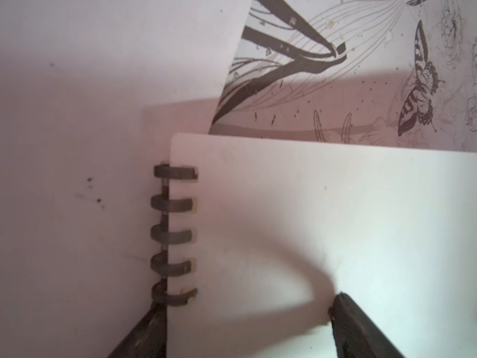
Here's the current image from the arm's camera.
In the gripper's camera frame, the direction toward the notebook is up.
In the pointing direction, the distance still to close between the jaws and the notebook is 0.8 inches.
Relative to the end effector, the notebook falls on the right.
